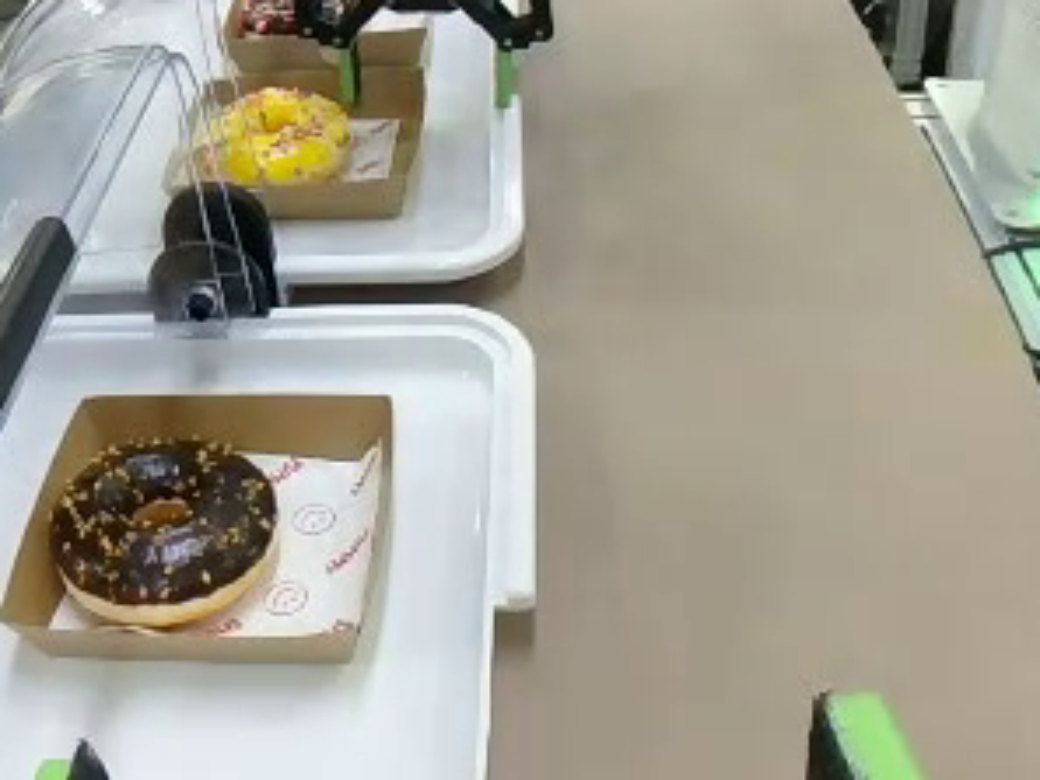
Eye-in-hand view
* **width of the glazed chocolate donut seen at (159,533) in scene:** 3.5 inches.
